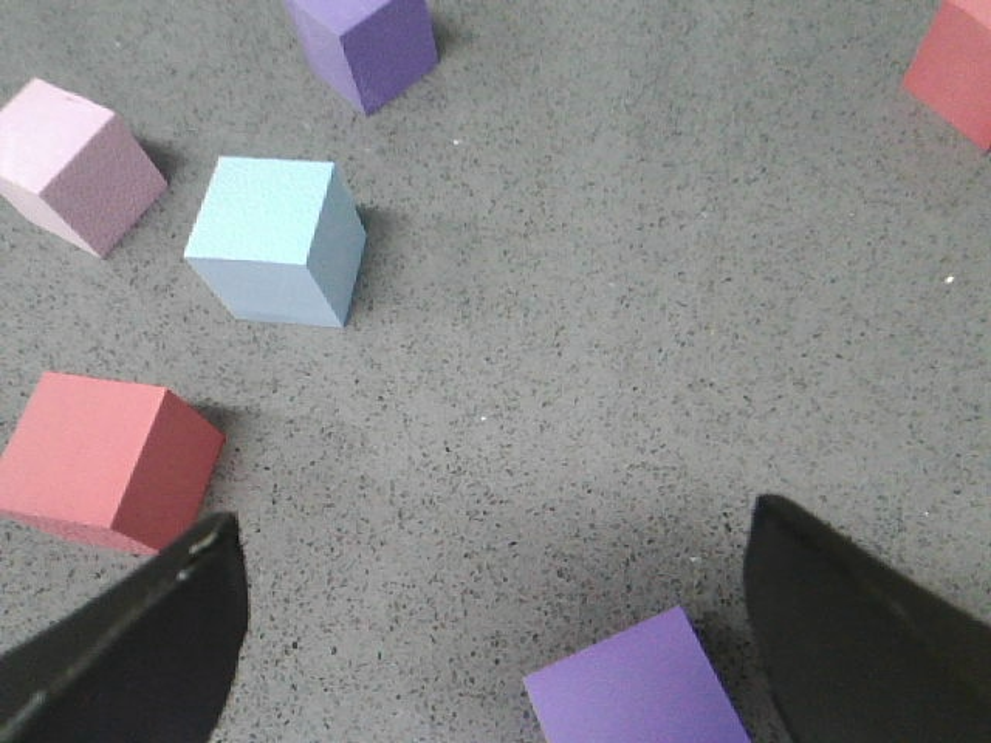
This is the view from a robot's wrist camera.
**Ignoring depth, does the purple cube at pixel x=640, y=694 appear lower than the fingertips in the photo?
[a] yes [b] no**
a

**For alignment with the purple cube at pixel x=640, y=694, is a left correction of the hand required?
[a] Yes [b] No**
b

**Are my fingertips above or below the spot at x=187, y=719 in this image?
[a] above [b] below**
a

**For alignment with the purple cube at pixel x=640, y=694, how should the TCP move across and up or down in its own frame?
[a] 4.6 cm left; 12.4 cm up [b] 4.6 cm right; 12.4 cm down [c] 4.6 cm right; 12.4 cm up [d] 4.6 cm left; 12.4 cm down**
b

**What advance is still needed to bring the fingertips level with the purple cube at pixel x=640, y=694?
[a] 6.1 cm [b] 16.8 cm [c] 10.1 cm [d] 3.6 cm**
c

